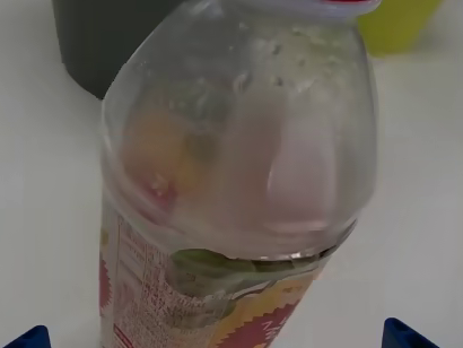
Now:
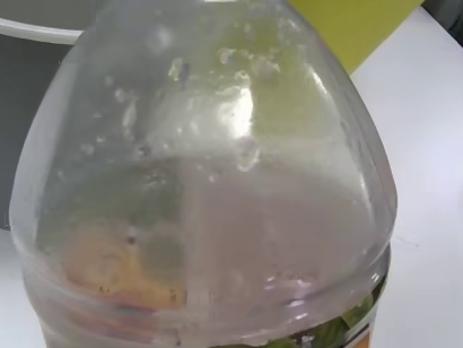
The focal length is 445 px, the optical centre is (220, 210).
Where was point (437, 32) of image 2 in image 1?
out of view
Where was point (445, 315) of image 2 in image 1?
out of view
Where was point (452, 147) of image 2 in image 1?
out of view
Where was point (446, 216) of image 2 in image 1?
out of view
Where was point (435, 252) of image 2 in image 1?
out of view
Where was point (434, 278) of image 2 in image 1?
out of view
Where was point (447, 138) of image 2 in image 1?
out of view
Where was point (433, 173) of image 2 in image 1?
out of view
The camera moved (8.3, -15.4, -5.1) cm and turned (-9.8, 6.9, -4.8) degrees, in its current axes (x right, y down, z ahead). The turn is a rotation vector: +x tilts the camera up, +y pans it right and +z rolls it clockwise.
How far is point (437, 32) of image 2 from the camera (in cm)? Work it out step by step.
In image 1: out of view, so can't triangulate
Depth by eye ≈ 78.3 cm
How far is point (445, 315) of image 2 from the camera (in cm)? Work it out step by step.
In image 1: out of view, so can't triangulate
Depth by eye ≈ 46.2 cm
